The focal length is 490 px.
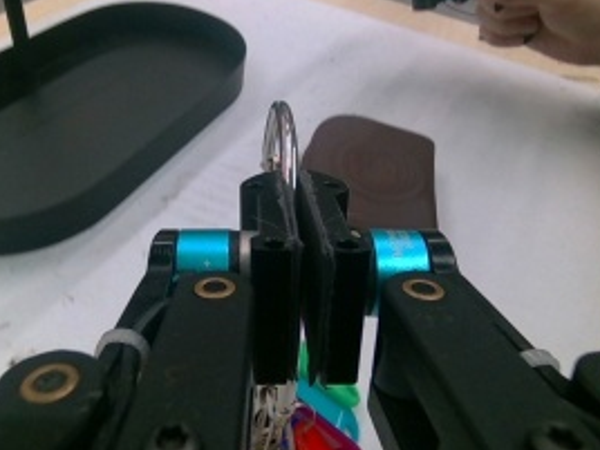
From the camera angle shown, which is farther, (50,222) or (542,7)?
(542,7)

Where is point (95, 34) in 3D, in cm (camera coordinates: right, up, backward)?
(-18.1, 16.8, -40.6)

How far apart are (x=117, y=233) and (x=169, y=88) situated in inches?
6.35

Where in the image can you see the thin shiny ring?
(280, 142)

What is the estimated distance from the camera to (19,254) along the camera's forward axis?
0.836 ft

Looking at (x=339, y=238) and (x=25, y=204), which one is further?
(x=25, y=204)

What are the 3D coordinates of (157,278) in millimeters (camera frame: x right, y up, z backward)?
(-25, -9, -84)

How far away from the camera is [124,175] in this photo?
11.13 inches

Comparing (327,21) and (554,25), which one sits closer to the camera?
(554,25)

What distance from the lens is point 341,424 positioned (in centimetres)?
22.0

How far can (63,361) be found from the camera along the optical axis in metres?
0.059

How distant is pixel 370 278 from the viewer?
3.44 inches

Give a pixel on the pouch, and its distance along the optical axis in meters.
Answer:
(381, 169), 0.313 meters

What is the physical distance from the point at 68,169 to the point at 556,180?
0.353m

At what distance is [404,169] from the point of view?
0.317 meters

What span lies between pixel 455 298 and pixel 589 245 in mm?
316

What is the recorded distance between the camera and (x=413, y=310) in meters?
0.072

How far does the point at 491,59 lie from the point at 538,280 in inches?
11.35

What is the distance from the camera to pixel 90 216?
27.1 centimetres
